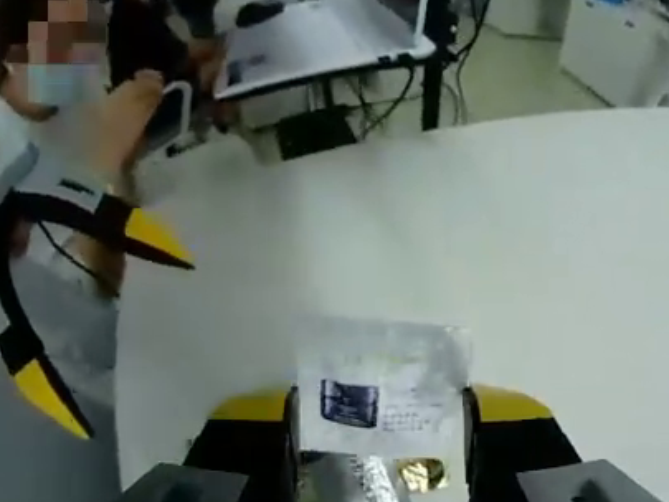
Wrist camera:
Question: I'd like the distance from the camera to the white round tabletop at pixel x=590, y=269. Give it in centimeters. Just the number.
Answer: 29.4

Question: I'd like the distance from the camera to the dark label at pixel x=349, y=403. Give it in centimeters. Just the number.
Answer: 12.5

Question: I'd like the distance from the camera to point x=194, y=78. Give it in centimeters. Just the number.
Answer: 124.5

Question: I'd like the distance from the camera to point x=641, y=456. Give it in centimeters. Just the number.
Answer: 16.9

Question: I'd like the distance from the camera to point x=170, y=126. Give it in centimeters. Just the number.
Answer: 122.7

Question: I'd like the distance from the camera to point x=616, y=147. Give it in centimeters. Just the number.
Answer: 41.1

